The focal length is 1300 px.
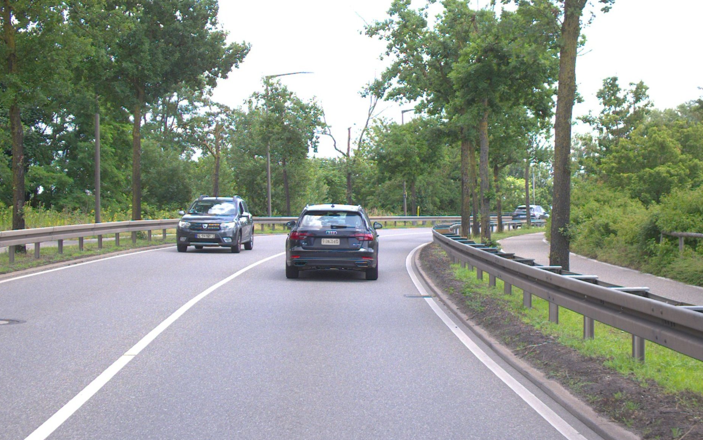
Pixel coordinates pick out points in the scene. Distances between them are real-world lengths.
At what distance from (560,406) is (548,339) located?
3.43 m

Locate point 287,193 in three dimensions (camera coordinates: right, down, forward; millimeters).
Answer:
(-3900, -1624, 79122)

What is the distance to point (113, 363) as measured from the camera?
39.4ft

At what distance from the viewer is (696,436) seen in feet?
25.3

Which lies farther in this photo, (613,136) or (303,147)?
(303,147)

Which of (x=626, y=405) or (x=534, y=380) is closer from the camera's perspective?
(x=626, y=405)

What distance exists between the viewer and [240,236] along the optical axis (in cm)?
3601

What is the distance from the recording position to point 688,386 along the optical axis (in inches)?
392

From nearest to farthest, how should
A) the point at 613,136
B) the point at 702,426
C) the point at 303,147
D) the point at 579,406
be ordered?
the point at 702,426 < the point at 579,406 < the point at 613,136 < the point at 303,147

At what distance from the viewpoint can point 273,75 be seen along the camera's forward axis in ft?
217

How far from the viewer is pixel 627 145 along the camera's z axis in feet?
168

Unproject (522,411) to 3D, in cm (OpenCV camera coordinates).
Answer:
(127, 141, 965)

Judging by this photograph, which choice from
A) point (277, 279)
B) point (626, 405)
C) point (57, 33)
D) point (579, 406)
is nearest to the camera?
point (626, 405)

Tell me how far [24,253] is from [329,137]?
127 ft

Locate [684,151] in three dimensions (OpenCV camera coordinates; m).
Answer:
(11.26, -2.28, 43.79)

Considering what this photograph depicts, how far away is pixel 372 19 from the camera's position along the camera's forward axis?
4191cm

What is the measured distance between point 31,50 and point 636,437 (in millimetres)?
24216

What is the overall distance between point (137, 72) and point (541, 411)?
32408mm

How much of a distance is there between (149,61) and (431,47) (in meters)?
8.97

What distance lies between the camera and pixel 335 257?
23.4 meters

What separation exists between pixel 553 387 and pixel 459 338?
4.36 meters

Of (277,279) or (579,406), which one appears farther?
(277,279)

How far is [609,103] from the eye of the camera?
52255 mm
